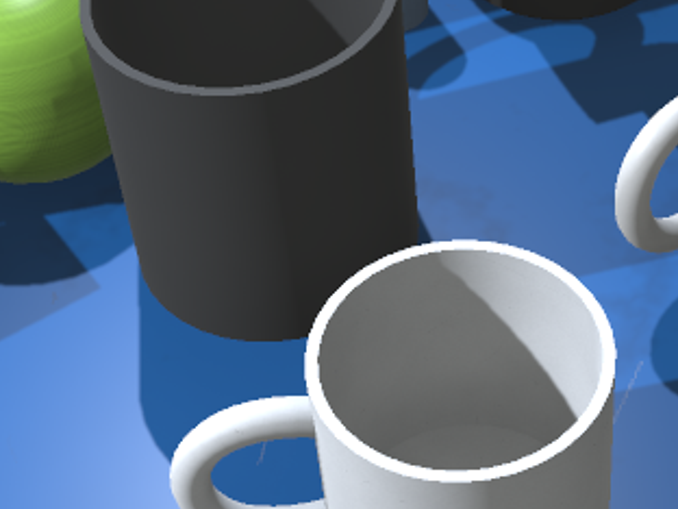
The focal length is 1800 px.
The mug seen at (266,157) appears at a camera distance of 47.6cm.
The point at (253,16) appears at a camera distance of 54.8cm.
The point at (333,503) appears at a camera distance of 44.0cm.
The point at (657,133) appears at a camera distance of 47.9cm.
The point at (518,301) appears at a camera distance of 45.5cm.
The point at (79,286) appears at a camera distance of 55.2cm.
